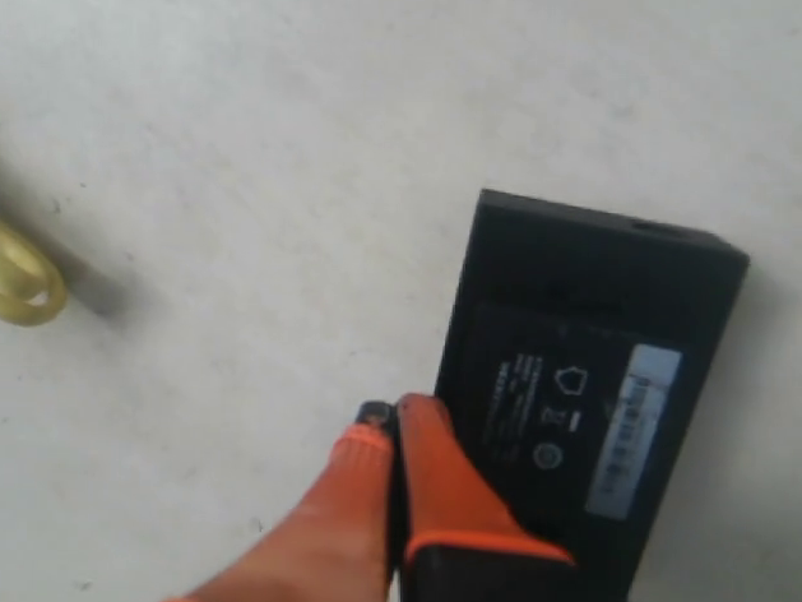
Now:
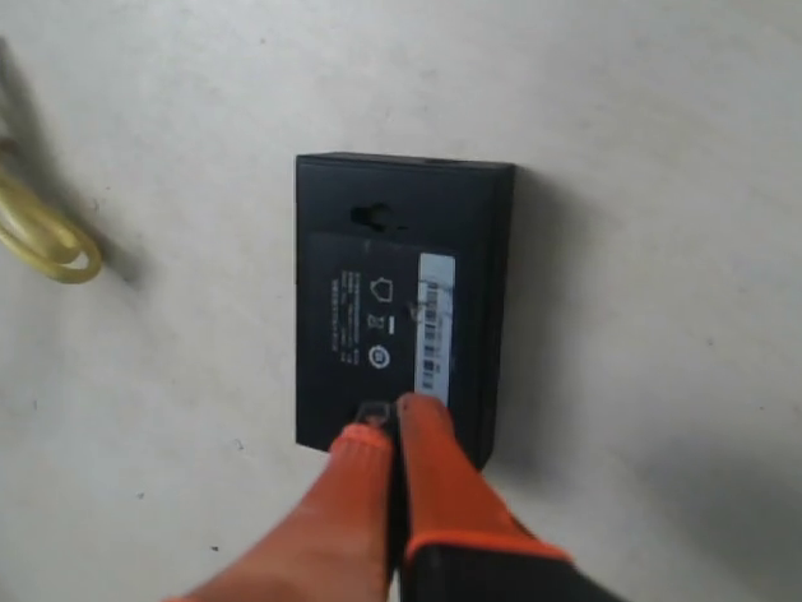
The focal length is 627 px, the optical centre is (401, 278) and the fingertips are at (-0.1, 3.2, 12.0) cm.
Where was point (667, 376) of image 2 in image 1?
out of view
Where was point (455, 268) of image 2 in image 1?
[679, 365]
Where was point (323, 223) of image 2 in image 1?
[501, 294]
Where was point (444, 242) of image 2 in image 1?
[669, 335]
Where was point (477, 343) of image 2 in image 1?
[678, 445]
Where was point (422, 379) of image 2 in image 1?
[602, 483]
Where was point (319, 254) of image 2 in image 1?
[486, 329]
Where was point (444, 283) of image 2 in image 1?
[659, 381]
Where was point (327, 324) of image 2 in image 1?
[481, 414]
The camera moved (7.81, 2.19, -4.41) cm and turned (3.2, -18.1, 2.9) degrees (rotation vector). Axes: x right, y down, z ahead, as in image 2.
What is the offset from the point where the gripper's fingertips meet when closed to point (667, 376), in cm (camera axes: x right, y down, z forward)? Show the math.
Match in image 1: out of view, so can't triangulate
Depth ≈ 15.3 cm
Right of the camera = (x - centre x) × depth / focal length = (667 - 401) × 15.3 / 627 = 6.5 cm
Down from the camera = (y - centre y) × depth / focal length = (376 - 278) × 15.3 / 627 = 2.4 cm
Offset = (right, down, depth) - fingertips = (6.5, 2.4, 15.3) - (-0.1, 3.2, 12.0) = (6.6, -0.8, 3.3) cm
Would closing now pinch that exact spot? no
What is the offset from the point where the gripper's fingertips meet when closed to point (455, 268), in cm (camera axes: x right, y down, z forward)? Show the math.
Match in image 1: (679, 365)
Lens distortion: small
Corrected for the turn = (679, 365) rotated by (-3.2, 18.1, -2.9) degrees = (977, 402)
Parallax in x = 977 - 455 = 522 px
Pixels from centre = 977 - 401 = 576 px
Depth = (focal length × move right - pixels from centre × move ahead) / parallax = (627 × 7.81 - 576 × (-4.41)) / 522 = (4896.87 - (-2540.16)) / 522 = 7437.03 / 522 = 14.2 cm
Right of the camera = (x - centre x) × depth / focal length = (455 - 401) × 14.2 / 627 = 1.2 cm
Down from the camera = (y - centre y) × depth / focal length = (268 - 278) × 14.2 / 627 = -0.2 cm
Offset = (right, down, depth) - fingertips = (1.2, -0.2, 14.2) - (-0.1, 3.2, 12.0) = (1.3, -3.4, 2.2) cm
Would closing now pinch that exact spot? no
